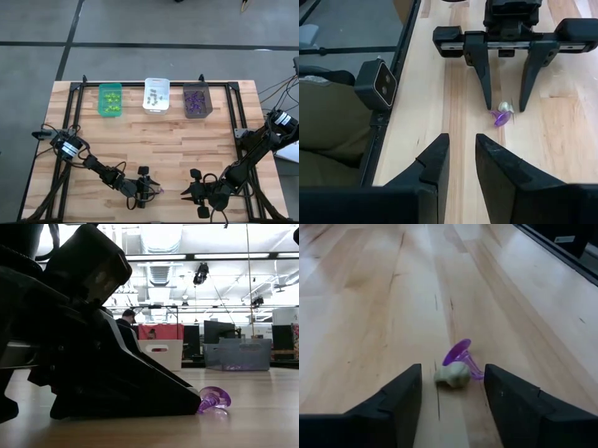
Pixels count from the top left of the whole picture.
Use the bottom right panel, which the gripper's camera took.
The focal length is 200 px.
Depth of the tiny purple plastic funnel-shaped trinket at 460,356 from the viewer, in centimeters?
11.2 cm
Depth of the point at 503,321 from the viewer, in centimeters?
14.9 cm
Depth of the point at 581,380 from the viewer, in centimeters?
11.2 cm
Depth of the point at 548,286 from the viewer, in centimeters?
18.7 cm
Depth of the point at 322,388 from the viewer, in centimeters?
10.4 cm
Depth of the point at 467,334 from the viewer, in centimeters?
13.8 cm
